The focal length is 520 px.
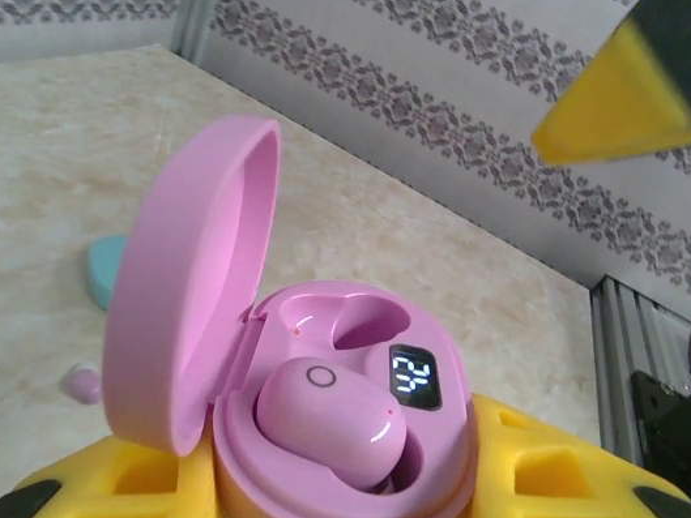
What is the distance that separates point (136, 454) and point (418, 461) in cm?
3.8

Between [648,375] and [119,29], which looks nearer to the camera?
[648,375]

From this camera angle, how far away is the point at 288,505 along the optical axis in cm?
6.3

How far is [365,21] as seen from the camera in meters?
0.705

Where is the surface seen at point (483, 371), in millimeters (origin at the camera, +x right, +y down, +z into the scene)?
(122, 98, 456)

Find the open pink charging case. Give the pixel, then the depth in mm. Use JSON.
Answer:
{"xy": [176, 303], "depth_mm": 56}

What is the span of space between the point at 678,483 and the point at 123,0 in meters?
0.809

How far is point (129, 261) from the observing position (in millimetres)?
58

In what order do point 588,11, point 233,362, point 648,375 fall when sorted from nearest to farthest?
point 233,362, point 648,375, point 588,11

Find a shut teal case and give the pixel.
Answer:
(107, 269)

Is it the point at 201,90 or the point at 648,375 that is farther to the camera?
the point at 201,90

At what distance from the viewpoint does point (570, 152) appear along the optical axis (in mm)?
165

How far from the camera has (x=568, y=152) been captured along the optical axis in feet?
0.541

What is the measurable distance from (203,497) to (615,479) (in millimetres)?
51

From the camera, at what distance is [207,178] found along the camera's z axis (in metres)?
0.064

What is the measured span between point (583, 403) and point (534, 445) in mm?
459

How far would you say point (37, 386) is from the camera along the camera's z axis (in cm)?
28.7

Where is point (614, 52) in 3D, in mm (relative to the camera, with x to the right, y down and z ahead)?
(76, -58, 143)

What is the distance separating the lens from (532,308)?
576 millimetres
